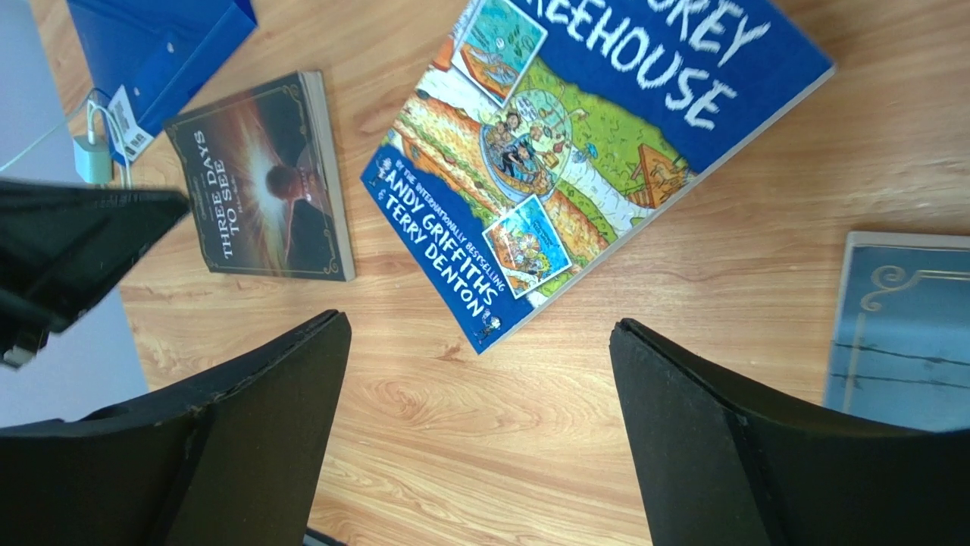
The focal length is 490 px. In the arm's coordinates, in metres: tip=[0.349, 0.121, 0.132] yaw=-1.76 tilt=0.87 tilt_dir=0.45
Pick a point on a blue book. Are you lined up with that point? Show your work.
Blue book: pixel (587, 101)
Where the gripper would land if it went straight down: (613, 263)
Offset right in the image ≈ -0.004 m
Offset up in the image ≈ 0.074 m
Image right, in the arm's axes = (cos(yaw), sin(yaw)) = (cos(-1.76), sin(-1.76)) = (-0.188, -0.982)
Image up, in the arm's axes = (-sin(yaw), cos(yaw)) = (0.982, -0.188)
Move = offset right · image right + offset up · image up = -0.004 · (-0.188, -0.982) + 0.074 · (0.982, -0.188) = (0.073, -0.010) m
Goal = tip + move = (0.349, 0.121) + (0.073, -0.010) = (0.422, 0.111) m
Length of the move = √(0.073² + (-0.010)²) = 0.074 m
Lined up (within 0.02 m)? 0.074 ≥ 0.02, so no
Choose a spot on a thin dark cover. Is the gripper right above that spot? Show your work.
Thin dark cover: pixel (244, 142)
Where the gripper would land if it went straight down: (613, 263)
Offset right in the image ≈ -0.295 m
Offset up in the image ≈ 0.066 m
Image right, in the arm's axes = (cos(yaw), sin(yaw)) = (cos(-1.76), sin(-1.76)) = (-0.188, -0.982)
Image up, in the arm's axes = (-sin(yaw), cos(yaw)) = (0.982, -0.188)
Move = offset right · image right + offset up · image up = -0.295 · (-0.188, -0.982) + 0.066 · (0.982, -0.188) = (0.120, 0.277) m
Goal = tip + move = (0.349, 0.121) + (0.120, 0.277) = (0.469, 0.398) m
Length of the move = √(0.120² + 0.277²) = 0.302 m
Lined up (within 0.02 m)? 0.302 ≥ 0.02, so no
